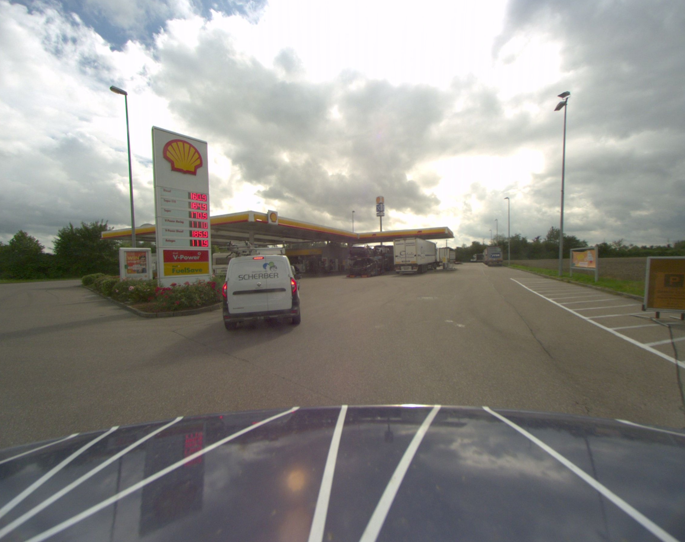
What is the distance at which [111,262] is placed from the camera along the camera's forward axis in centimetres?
4886

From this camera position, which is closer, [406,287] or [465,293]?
[465,293]

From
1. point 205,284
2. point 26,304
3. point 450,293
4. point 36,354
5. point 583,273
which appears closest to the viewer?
point 36,354

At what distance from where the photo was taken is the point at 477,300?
10599 millimetres

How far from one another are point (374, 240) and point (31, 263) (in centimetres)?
5290

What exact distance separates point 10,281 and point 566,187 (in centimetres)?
6398

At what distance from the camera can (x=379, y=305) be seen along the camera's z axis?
33.7 feet

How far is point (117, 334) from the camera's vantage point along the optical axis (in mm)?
7405

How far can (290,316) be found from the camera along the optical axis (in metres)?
6.36

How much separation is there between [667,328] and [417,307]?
583cm

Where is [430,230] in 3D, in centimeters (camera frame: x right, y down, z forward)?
(1173, -540, 3642)

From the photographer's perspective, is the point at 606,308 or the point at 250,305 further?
the point at 606,308

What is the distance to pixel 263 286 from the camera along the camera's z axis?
6300 mm

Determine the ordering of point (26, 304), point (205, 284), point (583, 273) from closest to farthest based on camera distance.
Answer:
point (205, 284), point (26, 304), point (583, 273)

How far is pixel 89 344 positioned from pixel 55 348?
0.57 m

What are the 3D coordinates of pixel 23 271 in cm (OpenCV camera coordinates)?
(-4699, 8, 4105)

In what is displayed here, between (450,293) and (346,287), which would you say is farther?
(346,287)

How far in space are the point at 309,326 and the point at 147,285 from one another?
34.3ft

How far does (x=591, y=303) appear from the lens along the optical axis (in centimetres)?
968

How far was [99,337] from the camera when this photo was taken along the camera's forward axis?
7.07 m

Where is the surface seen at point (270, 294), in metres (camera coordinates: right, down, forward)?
(-1.62, 0.53, 6.26)

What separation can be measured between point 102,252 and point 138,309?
49.1 m

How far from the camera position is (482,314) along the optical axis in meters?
8.02
